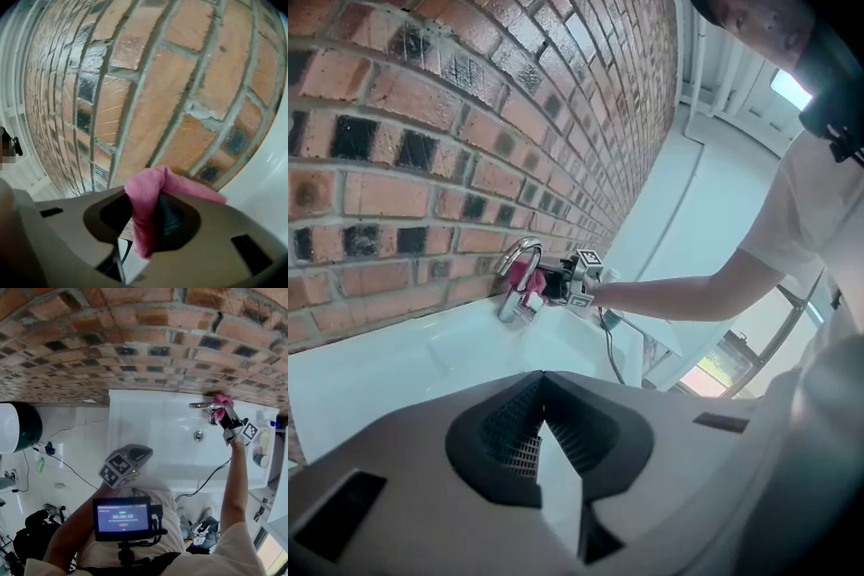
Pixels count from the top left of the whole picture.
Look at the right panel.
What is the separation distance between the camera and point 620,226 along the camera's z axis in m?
1.52

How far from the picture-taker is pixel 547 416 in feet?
0.32

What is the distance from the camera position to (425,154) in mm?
124

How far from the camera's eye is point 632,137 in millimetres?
614

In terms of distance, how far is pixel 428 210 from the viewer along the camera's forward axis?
0.17m

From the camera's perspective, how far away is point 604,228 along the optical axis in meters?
1.06

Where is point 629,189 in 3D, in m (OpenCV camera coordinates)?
(0.381, -0.660, 1.059)

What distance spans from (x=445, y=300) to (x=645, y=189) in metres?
1.75

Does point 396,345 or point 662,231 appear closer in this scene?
point 396,345

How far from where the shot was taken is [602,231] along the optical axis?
108.1 cm

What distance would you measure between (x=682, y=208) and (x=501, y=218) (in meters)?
1.64

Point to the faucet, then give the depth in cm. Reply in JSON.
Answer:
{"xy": [516, 285], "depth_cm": 41.4}

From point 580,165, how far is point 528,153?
22.8 cm

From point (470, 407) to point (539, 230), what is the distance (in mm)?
463

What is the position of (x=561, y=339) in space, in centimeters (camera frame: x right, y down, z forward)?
(-5.2, 20.0, 64.7)

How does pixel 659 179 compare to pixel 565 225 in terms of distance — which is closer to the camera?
pixel 565 225

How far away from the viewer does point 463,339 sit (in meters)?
0.33

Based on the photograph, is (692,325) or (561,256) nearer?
(561,256)
